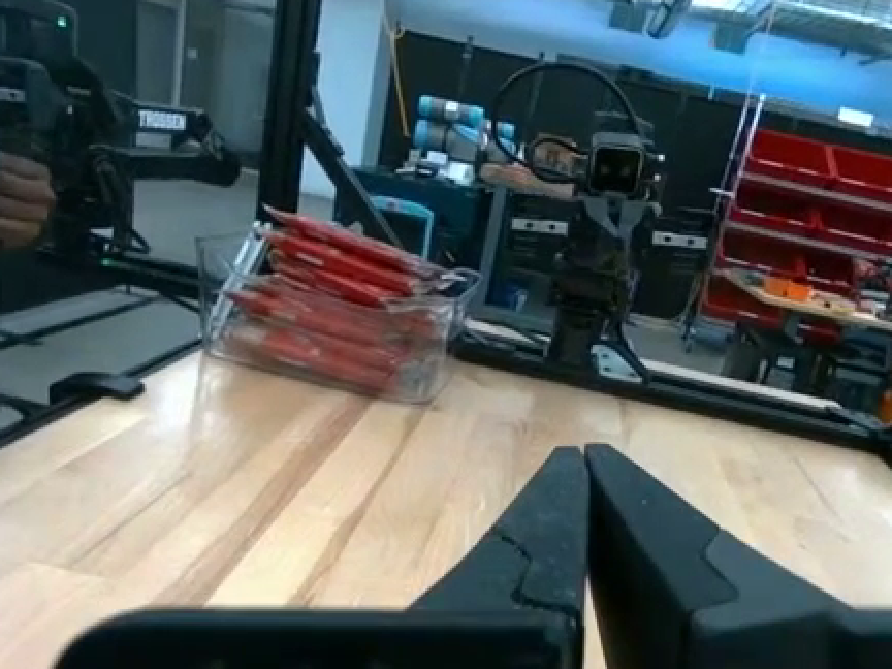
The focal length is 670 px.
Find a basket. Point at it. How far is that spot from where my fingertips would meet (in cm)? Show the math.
Where the fingertips would meet: at (577, 469), depth ≈ 10.9 cm
Basket: at (283, 329), depth ≈ 61.7 cm
Forward = object depth - fingertip depth = 61.7 - 10.9 = 50.8 cm
Right of the fingertips ≈ -22.3 cm
Down from the fingertips ≈ -4.3 cm
Straight-line distance = √(forward² + right² + down²) = √(50.8² + (-22.3)² + (-4.3)²) = 55.6 cm
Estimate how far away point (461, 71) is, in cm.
379.6
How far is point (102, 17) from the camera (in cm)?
264.0
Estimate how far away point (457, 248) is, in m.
2.61
